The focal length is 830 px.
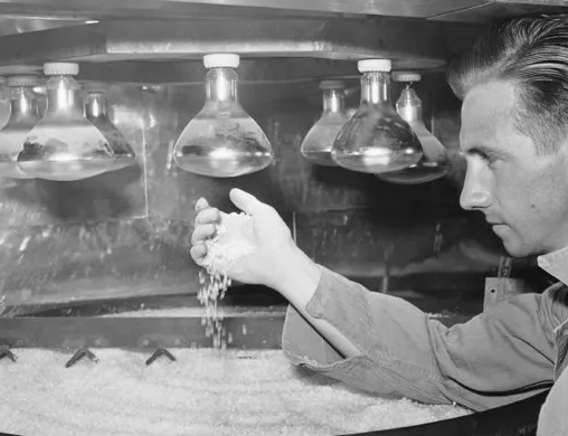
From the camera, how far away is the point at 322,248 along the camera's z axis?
3.49m

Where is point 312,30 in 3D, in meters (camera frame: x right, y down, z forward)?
(0.05, -0.33, 1.47)

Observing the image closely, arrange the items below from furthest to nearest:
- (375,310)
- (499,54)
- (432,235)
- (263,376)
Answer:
1. (432,235)
2. (263,376)
3. (375,310)
4. (499,54)

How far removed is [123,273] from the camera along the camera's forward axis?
313cm

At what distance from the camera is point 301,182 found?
3.41m

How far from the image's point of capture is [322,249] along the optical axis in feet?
11.5

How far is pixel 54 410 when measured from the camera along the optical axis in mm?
1796

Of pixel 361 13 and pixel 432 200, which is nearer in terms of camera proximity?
pixel 361 13

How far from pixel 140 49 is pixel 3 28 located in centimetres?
126

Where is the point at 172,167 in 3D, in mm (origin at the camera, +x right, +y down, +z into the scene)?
(-418, -191, 3142)

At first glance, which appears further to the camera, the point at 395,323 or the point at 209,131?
the point at 395,323

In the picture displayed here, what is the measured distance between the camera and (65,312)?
2.80 metres

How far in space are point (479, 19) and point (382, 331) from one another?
0.63 m

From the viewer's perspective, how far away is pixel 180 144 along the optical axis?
1.44 metres

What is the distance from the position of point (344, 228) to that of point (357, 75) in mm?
1719

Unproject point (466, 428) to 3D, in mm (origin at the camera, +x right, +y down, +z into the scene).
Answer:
(334, 385, 1514)

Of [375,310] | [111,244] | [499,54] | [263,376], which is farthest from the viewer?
[111,244]

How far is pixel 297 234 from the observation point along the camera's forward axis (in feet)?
11.3

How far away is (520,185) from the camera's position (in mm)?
1278

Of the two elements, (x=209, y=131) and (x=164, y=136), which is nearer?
(x=209, y=131)

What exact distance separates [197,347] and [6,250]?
0.92 metres

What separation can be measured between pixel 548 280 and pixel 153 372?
167 centimetres

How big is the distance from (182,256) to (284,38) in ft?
6.11
